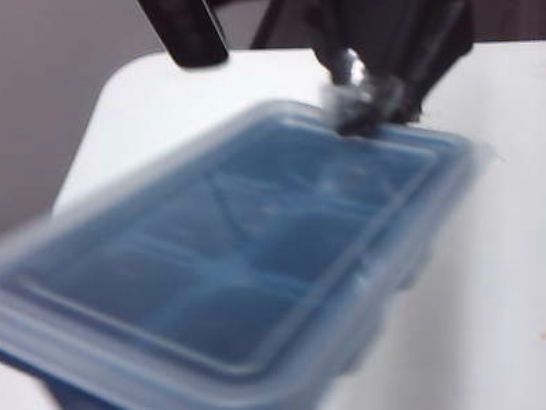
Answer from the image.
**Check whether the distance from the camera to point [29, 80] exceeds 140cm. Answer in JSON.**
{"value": false}

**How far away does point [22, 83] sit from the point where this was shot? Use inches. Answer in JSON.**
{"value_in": 35.3}

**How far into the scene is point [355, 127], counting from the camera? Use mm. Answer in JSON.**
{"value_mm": 182}

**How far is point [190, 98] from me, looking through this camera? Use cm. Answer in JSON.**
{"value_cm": 56.8}

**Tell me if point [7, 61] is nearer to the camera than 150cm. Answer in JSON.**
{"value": true}

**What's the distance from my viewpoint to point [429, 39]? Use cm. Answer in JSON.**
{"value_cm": 19.2}

